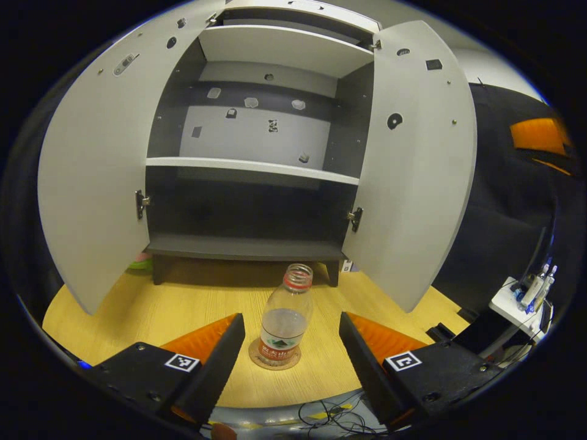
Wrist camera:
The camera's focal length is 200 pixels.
**Is the surface at (372, 240) more in the foreground than the surface at (342, 133)? Yes or no?**
Yes

**What distance is the surface at (132, 214) from the camera at? Reply in plain English.**
I'd say 25.1 centimeters.

**Would you say the surface at (364, 161) lies more than 20 centimeters from where the camera is? Yes or no?**
Yes

**What distance separates the surface at (152, 304) from the camera? Reply in plain English.**
The surface at (152, 304) sits about 28.7 centimeters away.

**quick q: the surface at (180, 122) under 30 centimeters from the cam? Yes or no?**
No

**Work out how far the surface at (177, 114) is from the camera's viewpoint. Reply in plain English.**
That's 39.8 centimeters.

